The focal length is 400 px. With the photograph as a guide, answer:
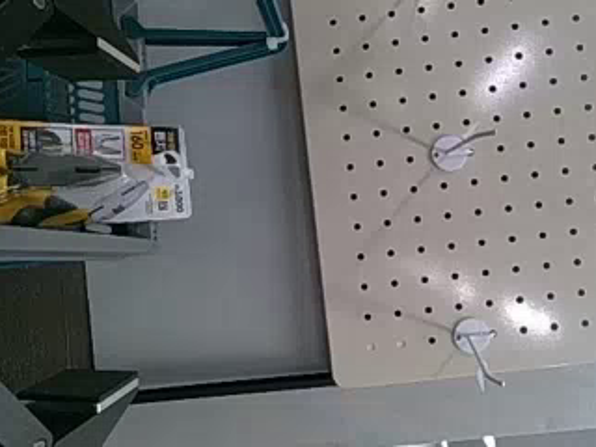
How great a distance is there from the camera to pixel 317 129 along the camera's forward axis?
1.291 ft

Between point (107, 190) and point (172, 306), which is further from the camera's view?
point (172, 306)

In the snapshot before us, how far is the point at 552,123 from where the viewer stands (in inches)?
14.19

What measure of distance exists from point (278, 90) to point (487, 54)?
0.692ft

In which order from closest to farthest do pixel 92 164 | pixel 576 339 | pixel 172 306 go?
pixel 92 164, pixel 576 339, pixel 172 306

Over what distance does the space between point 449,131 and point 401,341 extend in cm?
20.7

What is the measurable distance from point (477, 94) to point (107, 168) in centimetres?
32.4

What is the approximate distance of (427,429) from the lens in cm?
39.4

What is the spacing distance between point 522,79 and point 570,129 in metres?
0.066

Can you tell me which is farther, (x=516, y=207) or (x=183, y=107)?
(x=183, y=107)

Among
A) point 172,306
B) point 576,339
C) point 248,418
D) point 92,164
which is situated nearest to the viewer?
point 92,164

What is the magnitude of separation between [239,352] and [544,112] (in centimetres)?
38.7

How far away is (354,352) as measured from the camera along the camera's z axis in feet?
1.251

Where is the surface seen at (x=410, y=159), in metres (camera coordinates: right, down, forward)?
(0.109, -0.062, 0.380)

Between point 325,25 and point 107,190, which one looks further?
point 325,25

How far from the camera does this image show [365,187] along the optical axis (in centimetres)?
38.5

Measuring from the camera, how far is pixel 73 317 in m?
0.451

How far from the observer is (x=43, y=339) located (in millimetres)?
438

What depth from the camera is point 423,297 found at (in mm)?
374

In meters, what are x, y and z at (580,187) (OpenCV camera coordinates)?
(0.266, -0.035, 0.355)

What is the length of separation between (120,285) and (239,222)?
14.7cm

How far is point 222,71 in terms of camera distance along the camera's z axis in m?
0.441

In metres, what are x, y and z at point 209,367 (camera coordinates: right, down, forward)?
(-0.092, 0.152, 0.433)
